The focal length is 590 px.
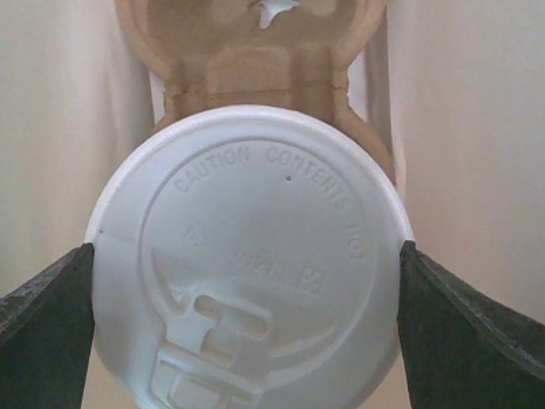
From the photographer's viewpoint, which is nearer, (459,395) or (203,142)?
(459,395)

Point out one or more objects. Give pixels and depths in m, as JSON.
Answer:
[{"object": "takeout coffee", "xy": [250, 235], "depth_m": 0.143}]

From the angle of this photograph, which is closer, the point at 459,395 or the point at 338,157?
the point at 459,395

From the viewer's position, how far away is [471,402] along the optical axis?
9.8cm

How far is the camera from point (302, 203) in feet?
0.460

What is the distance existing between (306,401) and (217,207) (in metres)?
0.052

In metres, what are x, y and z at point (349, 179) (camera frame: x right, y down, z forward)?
(0.018, -0.006, 0.138)

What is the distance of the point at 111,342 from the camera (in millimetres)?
142

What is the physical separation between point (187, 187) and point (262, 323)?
0.125ft

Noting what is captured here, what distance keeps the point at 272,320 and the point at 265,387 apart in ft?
0.055

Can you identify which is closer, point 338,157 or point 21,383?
point 21,383

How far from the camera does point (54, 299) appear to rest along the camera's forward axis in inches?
4.33

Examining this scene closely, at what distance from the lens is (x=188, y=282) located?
14.4 centimetres

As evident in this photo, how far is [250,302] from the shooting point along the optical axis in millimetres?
145

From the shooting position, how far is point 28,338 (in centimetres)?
9.6

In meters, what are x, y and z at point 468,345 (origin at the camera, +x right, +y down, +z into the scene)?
(0.032, 0.023, 0.098)

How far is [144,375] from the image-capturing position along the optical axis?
144mm

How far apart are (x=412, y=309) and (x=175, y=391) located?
0.061 meters
